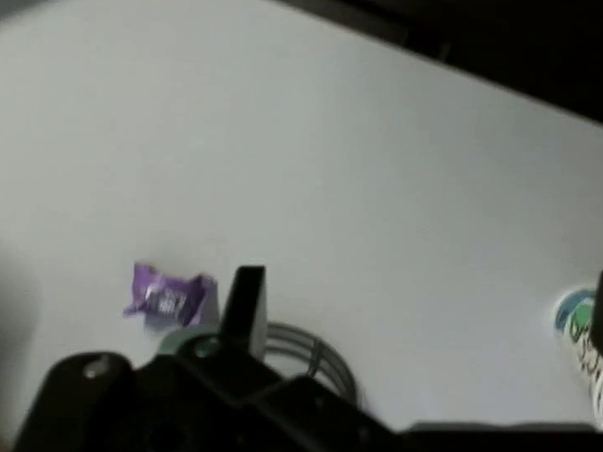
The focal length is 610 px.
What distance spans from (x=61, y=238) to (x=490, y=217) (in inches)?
13.42

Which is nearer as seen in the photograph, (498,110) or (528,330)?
(498,110)

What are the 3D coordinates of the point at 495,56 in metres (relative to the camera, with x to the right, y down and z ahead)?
(0.418, -0.366, 1.309)

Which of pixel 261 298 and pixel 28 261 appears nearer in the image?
pixel 261 298

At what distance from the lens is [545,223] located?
484 millimetres

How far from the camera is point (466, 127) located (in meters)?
0.459

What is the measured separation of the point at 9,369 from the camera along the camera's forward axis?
52.7 cm

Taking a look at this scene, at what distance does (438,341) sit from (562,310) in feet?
0.343

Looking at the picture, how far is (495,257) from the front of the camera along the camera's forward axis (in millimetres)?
495

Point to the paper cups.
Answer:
[580,334]

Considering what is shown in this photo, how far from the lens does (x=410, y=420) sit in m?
0.550

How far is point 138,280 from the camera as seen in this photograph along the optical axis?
48.0cm

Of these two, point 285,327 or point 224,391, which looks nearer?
point 224,391

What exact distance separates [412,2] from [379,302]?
953 mm

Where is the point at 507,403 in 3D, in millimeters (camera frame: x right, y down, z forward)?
(185, 159, 542)

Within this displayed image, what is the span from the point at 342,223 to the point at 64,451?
404mm

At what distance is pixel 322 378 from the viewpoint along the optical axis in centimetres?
52.2

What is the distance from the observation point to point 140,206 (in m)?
0.480
